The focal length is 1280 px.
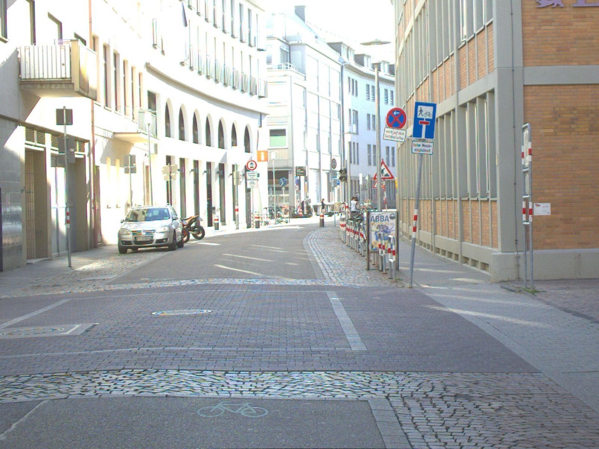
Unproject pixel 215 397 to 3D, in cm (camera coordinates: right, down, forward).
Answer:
(-65, 134, 997)

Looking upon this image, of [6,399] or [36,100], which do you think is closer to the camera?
[6,399]

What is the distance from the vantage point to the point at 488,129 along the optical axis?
2597cm

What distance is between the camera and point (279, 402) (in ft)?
31.9

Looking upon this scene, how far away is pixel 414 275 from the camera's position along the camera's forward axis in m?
25.9

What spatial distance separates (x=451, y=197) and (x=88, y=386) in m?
21.7

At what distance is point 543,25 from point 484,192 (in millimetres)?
4773

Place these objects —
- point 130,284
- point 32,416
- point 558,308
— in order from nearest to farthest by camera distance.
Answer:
point 32,416 < point 558,308 < point 130,284

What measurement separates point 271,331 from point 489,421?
5752mm

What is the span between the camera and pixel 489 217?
25.5 metres

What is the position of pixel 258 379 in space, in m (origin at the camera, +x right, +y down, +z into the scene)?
(-0.36, 1.33, 11.10)

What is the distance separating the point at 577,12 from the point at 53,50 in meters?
14.0

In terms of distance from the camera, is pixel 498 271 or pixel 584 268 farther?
pixel 498 271

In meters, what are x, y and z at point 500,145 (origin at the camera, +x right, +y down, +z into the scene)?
(3.80, -1.49, 24.21)

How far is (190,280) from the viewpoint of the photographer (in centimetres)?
2433

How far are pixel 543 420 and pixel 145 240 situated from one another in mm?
30883

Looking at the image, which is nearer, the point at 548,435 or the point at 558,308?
the point at 548,435

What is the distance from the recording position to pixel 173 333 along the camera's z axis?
47.7 feet

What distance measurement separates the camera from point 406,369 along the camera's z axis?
11.6 m

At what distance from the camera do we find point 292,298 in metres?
19.5

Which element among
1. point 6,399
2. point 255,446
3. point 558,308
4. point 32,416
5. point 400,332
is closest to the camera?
point 255,446

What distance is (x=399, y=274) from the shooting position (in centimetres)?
2626

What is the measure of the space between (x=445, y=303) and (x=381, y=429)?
1042 cm
